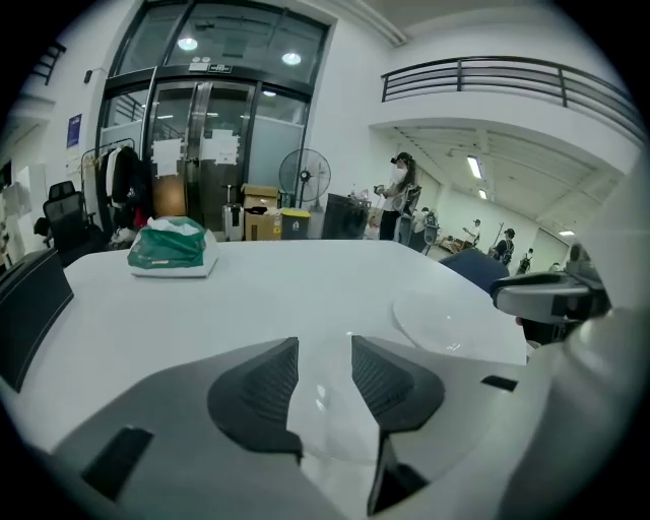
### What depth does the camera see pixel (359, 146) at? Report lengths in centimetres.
248.9 cm from the camera.

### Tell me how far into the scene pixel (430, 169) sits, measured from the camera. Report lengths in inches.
That's 145.8 in.

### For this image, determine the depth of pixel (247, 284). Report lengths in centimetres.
Estimated at 23.7 cm.

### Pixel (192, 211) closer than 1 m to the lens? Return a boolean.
false

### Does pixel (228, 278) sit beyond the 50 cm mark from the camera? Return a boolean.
false

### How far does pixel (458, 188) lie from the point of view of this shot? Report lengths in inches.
155.1 in from the camera.

